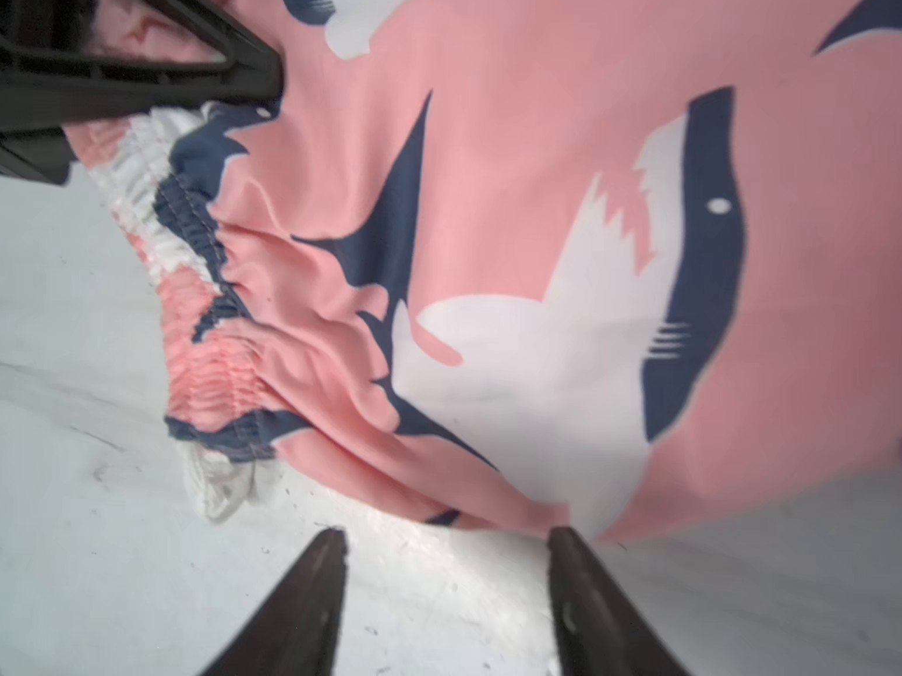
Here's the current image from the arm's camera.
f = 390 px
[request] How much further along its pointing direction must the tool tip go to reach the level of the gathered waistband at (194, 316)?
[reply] Approximately 5.7 centimetres
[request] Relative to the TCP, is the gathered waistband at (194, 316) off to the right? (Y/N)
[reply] N
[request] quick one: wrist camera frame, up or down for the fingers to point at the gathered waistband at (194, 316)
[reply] Up
